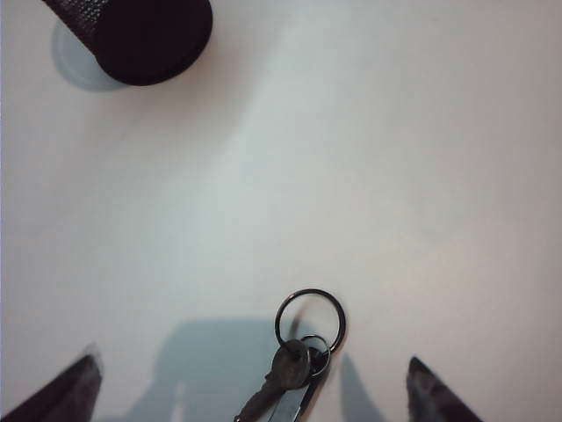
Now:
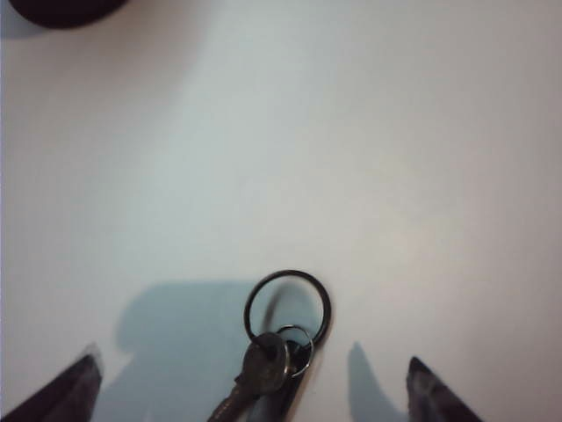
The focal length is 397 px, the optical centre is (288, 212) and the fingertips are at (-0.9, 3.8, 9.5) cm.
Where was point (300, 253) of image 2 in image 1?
[323, 273]
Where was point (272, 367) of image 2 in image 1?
[296, 367]
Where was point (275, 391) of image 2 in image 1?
[298, 387]
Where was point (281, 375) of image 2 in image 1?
[303, 375]
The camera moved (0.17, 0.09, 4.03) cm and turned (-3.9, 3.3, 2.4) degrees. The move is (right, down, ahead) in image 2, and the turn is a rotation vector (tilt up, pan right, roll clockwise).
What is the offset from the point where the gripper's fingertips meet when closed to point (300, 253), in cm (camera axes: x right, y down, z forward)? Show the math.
In image 1: (323, 273)
Lens distortion: small
With the camera's turn undone = (323, 273) rotated by (3.9, -3.3, -2.4) degrees = (302, 244)
Parallax in y = 244 - 253 = -9 px, too small to triangulate
Depth ~ 17.1 cm
Right of the camera = (x - centre x) * depth / focal length = (300 - 288) * 17.1 / 397 = 0.5 cm
Down from the camera = (y - centre y) * depth / focal length = (253 - 212) * 17.1 / 397 = 1.8 cm
From the fingertips = (right, down, depth) - fingertips = (0.5, 1.8, 17.1) - (-0.9, 3.8, 9.5) = (1.4, -2.0, 7.6) cm
Would the fingertips close on that exact spot? no
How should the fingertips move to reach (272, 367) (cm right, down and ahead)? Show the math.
In image 1: (296, 367)
Lens distortion: small
With the camera's turn undone = (296, 367) rotated by (3.9, -3.3, -2.4) degrees = (279, 337)
Parallax in y = 337 - 367 = -30 px
Pixels from centre = 337 - 212 = 125 px
Depth = (focal length * move down - pixels from centre * move ahead) / parallax = (397 * 0.09 - 125 * 4.03) / (-30) = (35.73 - 503.75) / (-30) = -468.02 / (-30) = 15.6 cm
Right of the camera = (x - centre x) * depth / focal length = (272 - 288) * 15.6 / 397 = -0.6 cm
Down from the camera = (y - centre y) * depth / focal length = (367 - 212) * 15.6 / 397 = 6.1 cm
From the fingertips = (right, down, depth) - fingertips = (-0.6, 6.1, 15.6) - (-0.9, 3.8, 9.5) = (0.3, 2.3, 6.1) cm
Would the fingertips close on that exact spot? no
